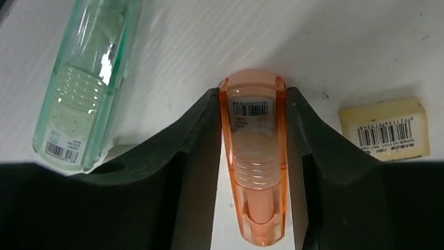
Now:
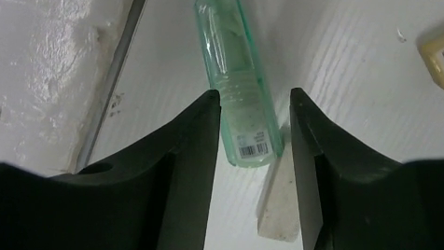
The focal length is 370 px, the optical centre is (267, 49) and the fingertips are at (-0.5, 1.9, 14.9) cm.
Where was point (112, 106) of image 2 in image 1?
out of view
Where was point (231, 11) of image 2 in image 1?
[120, 13]
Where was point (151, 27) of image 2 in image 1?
out of view
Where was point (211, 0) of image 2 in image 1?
out of view
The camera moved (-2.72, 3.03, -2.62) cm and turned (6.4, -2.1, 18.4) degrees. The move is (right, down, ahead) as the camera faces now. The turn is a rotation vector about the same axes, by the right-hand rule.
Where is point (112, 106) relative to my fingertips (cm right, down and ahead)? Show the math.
Match in image 1: out of view, so can't triangulate
Estimated depth ≈ 17.6 cm
Right of the camera = (x - centre x) * depth / focal length = (112 - 267) * 17.6 / 370 = -7.4 cm
Down from the camera = (y - centre y) * depth / focal length = (106 - 49) * 17.6 / 370 = 2.7 cm
Offset = (right, down, depth) - fingertips = (-7.4, 2.7, 17.6) - (-0.5, 1.9, 14.9) = (-6.9, 0.8, 2.7) cm
Is that point where the fingertips would close? no
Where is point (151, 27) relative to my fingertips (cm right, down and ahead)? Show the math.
Match in image 1: out of view, so can't triangulate
Estimated depth ≈ 16.7 cm
Right of the camera = (x - centre x) * depth / focal length = (151 - 267) * 16.7 / 370 = -5.2 cm
Down from the camera = (y - centre y) * depth / focal length = (27 - 49) * 16.7 / 370 = -1.0 cm
Offset = (right, down, depth) - fingertips = (-5.2, -1.0, 16.7) - (-0.5, 1.9, 14.9) = (-4.7, -2.9, 1.8) cm
Is that point where the fingertips would close? no
